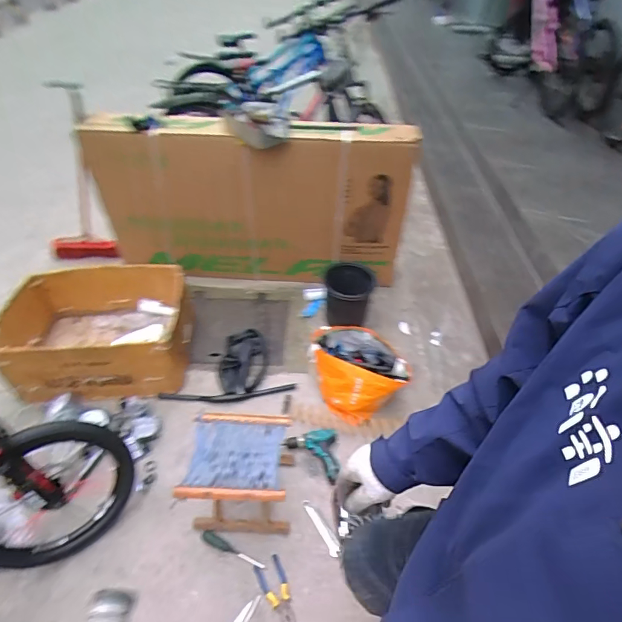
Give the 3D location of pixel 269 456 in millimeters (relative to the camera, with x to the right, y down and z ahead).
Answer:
(-123, 427, 1216)

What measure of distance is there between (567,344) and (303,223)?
171.2 cm

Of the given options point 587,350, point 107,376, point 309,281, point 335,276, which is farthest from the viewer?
point 309,281

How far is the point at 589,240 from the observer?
189.4 centimetres

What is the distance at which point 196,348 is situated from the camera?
5.737 ft

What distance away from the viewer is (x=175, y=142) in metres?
1.602

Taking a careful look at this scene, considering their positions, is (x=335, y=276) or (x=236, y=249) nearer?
(x=335, y=276)

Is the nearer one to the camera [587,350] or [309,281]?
[587,350]

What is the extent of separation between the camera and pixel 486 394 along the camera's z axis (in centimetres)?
46.3

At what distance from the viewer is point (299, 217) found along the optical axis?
6.267 ft

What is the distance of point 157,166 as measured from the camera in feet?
5.594

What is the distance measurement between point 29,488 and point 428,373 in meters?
1.370

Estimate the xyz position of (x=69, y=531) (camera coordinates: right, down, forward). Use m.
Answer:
(-0.700, 0.641, 1.205)

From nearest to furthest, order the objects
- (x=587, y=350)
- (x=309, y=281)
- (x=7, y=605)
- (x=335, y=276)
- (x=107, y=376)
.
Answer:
(x=587, y=350)
(x=7, y=605)
(x=107, y=376)
(x=335, y=276)
(x=309, y=281)

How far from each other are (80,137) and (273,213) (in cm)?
80.1

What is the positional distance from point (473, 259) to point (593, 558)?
1.892 m

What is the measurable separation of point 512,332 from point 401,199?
145.4 cm

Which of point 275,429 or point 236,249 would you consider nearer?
point 275,429

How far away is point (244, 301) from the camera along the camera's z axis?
6.537ft

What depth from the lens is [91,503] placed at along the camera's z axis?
3.978ft

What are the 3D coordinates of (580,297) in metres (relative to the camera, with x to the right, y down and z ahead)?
(0.204, -0.010, 0.314)

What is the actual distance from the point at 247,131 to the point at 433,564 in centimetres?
150.1

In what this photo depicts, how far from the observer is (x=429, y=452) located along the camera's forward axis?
1.728 ft
